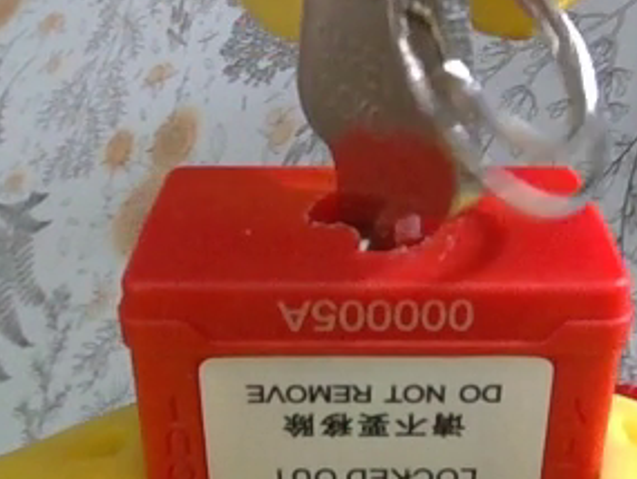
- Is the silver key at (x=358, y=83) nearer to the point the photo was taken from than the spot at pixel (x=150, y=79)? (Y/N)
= Y
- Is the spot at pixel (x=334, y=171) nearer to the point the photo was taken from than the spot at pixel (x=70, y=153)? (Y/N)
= Y
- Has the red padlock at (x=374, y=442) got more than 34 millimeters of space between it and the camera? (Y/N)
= Y
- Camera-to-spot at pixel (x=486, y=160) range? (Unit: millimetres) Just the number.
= 67
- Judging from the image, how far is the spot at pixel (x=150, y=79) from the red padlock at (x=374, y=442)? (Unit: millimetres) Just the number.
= 420
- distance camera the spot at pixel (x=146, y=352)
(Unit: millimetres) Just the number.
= 67
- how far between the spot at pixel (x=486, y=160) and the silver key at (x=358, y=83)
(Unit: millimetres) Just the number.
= 12
